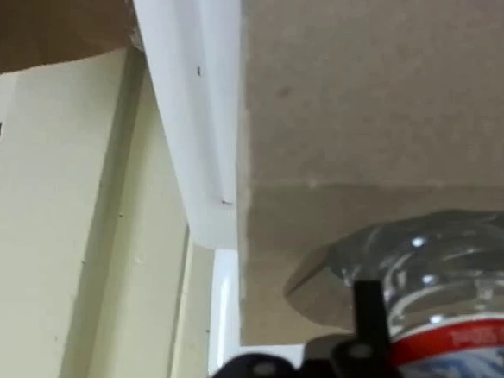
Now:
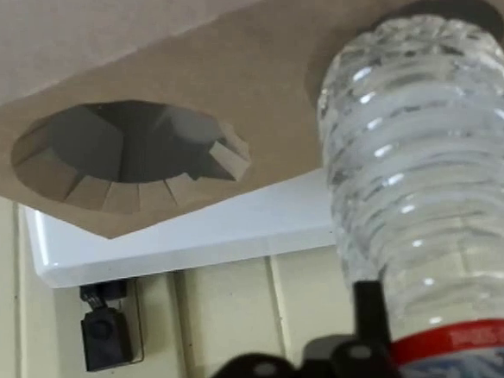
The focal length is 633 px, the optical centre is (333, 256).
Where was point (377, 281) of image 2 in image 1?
on the gripper
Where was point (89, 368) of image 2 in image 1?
out of view
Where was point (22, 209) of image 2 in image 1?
[186, 297]
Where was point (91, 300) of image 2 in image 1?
out of view
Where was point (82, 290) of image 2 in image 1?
out of view
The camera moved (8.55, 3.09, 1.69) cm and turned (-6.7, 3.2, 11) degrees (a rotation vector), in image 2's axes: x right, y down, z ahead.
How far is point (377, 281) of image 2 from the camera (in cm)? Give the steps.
Same point in image 1: it moves with the camera, so can't triangulate
Depth by eye: about 15.9 cm
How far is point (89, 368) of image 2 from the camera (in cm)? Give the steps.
Same point in image 1: out of view, so can't triangulate
Depth by eye: about 37.5 cm
